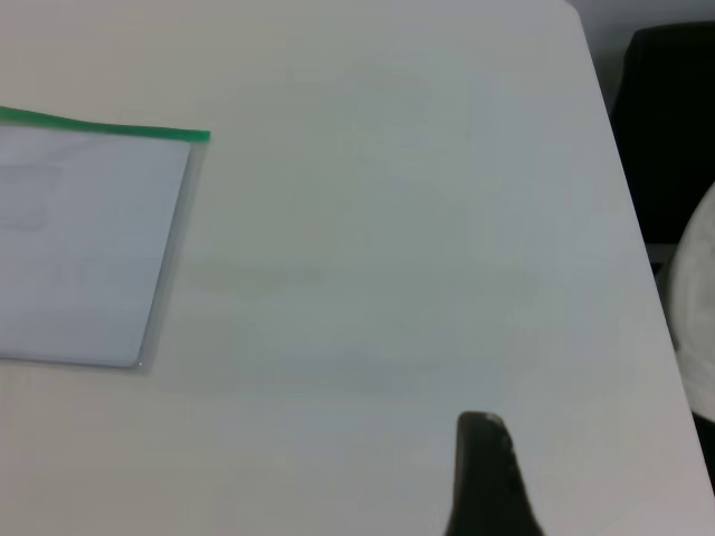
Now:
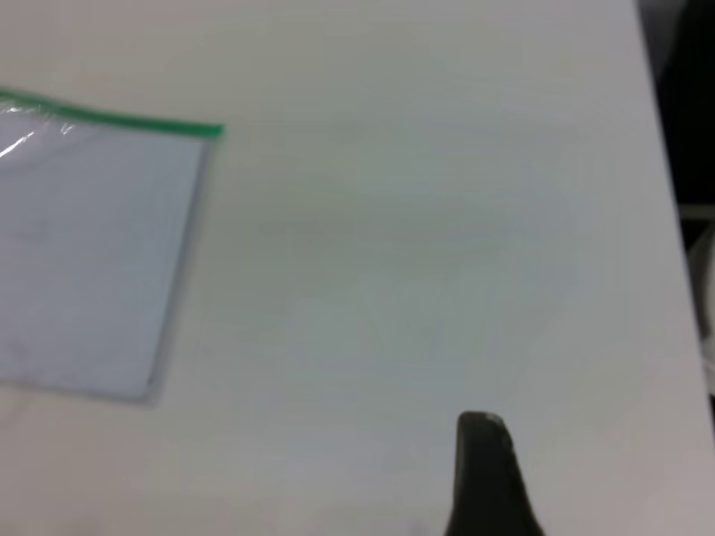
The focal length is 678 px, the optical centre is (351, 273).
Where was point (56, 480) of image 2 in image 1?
[36, 444]
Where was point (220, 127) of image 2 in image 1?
[207, 133]
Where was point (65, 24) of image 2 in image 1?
[65, 53]
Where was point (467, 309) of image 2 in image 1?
[442, 287]
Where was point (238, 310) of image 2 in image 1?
[222, 289]
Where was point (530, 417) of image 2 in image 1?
[506, 381]
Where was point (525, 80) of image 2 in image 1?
[485, 100]
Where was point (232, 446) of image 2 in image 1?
[216, 410]
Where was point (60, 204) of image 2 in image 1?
[53, 198]
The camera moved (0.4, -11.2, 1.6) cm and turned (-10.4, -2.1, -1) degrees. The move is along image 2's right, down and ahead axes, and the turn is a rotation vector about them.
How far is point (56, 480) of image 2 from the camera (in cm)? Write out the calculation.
Same point in image 1: (36, 444)
Lens distortion: small
With the camera's turn undone = (36, 444) rotated by (10.4, 2.1, 1) degrees = (72, 311)
Shift in y = 311 − 480 = -169 px
Pixels from centre = 311 − 273 = 38 px
Depth = (focal length × move down − pixels from centre × move ahead) / shift = (678 × (-11.2) − 38 × 1.6) / (-169) = (-7593.6 − 60.8) / (-169) = -7654.4 / (-169) = 45.3 cm
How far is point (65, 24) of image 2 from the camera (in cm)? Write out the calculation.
Same point in image 1: (65, 53)
Lens distortion: small
With the camera's turn undone = (65, 53) rotated by (10.4, 2.1, 1) degrees = (77, -94)
Shift in y = -94 − 24 = -118 px
Pixels from centre = -94 − 273 = -367 px
Depth = (focal length × move down − pixels from centre × move ahead) / shift = (678 × (-11.2) − (-367) × 1.6) / (-118) = (-7593.6 − (-587.2)) / (-118) = -7006.4 / (-118) = 59.4 cm
